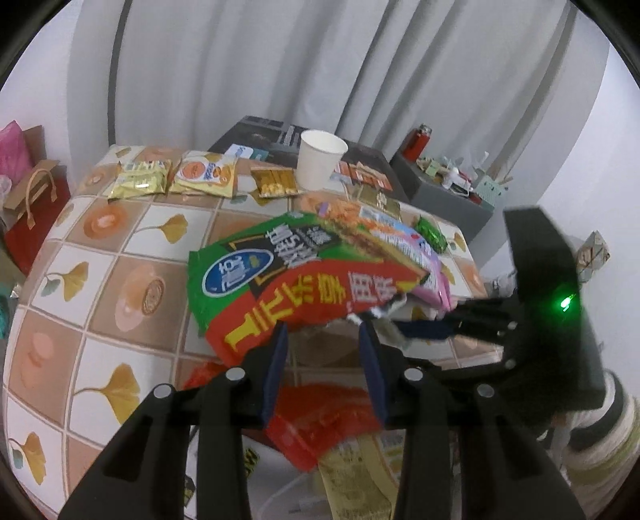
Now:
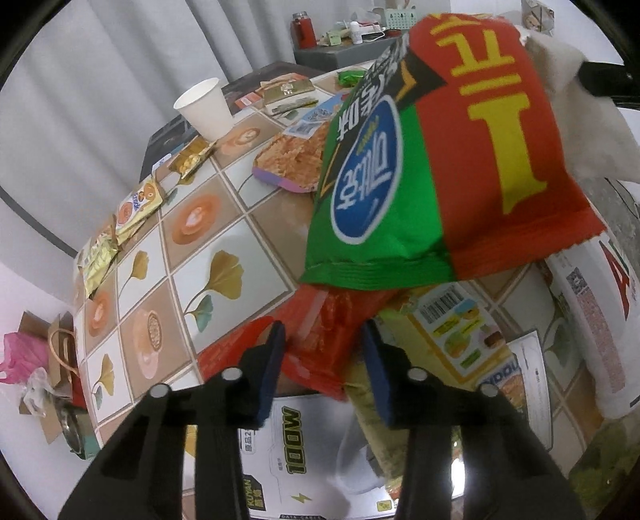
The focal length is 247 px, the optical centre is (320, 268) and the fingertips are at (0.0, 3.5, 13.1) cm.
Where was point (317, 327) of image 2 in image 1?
[317, 420]
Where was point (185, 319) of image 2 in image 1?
[190, 316]
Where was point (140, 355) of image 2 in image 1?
[123, 300]
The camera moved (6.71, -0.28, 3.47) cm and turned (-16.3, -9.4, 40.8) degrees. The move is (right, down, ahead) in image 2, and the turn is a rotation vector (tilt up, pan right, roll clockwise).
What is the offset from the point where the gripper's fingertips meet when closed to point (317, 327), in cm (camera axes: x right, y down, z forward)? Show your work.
Same point in image 1: (317, 420)
Lens distortion: too large to triangulate
Depth by eye ≈ 11.1 cm
Right of the camera = (x − centre x) × depth ÷ focal length = (317 − 320) × 11.1 ÷ 247 = -0.1 cm
Down from the camera = (y − centre y) × depth ÷ focal length = (327 − 268) × 11.1 ÷ 247 = 2.7 cm
Offset = (right, down, depth) − fingertips = (-0.1, 2.7, 11.1) − (0.0, 3.5, 13.1) = (-0.1, -0.8, -2.0) cm
Between the fingers? maybe
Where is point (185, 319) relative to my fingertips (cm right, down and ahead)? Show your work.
Same point in image 1: (190, 316)
Lens distortion: too large to triangulate
Depth by eye ≈ 18.6 cm
Right of the camera ≈ -11.6 cm
Down from the camera ≈ 4.4 cm
Offset = (right, down, depth) − fingertips = (-11.6, 4.4, 18.6) − (0.0, 3.5, 13.1) = (-11.6, 0.9, 5.5) cm
Between the fingers? no
